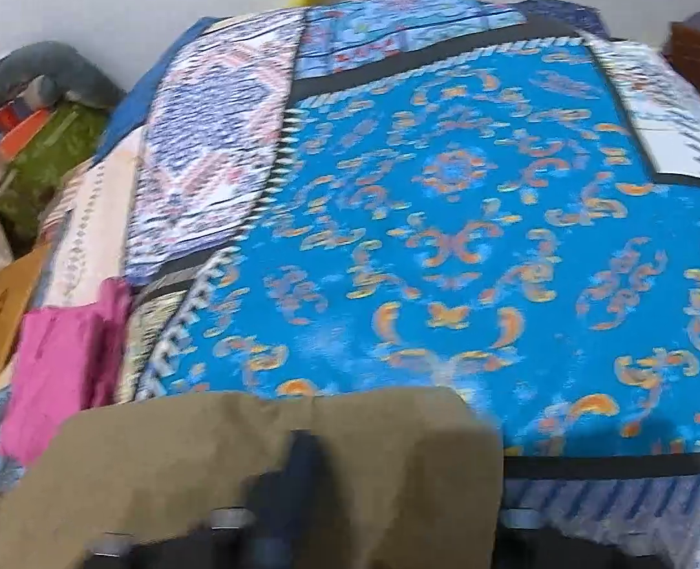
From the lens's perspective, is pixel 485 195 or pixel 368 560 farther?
pixel 485 195

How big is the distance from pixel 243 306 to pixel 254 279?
0.66 inches

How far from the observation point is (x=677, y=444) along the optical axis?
0.09 meters

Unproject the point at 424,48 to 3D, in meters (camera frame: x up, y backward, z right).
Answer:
(0.195, -0.281, 0.056)

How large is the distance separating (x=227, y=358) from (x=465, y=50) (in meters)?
0.27

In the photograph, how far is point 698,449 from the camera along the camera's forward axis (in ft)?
0.27

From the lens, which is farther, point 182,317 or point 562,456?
point 182,317

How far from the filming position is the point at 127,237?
1.087 feet

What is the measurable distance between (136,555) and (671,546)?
0.477 ft

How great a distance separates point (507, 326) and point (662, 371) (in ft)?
0.19

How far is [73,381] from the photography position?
0.24 m

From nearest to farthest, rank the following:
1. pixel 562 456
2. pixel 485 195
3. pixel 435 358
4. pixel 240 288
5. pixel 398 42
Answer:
pixel 562 456, pixel 435 358, pixel 485 195, pixel 240 288, pixel 398 42

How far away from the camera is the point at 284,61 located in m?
0.34

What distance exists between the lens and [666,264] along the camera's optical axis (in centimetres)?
11.7

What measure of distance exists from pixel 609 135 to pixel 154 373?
25.4 cm

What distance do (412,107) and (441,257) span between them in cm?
13.0

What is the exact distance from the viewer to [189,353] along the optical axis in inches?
6.85

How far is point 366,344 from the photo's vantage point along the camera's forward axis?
148 millimetres

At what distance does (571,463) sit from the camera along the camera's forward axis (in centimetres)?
9.9

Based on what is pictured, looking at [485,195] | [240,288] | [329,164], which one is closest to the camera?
[485,195]

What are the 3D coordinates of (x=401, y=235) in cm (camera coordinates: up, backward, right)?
(2.2, -17.7, 2.2)

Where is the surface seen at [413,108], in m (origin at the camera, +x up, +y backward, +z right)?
(0.115, -0.238, 0.039)
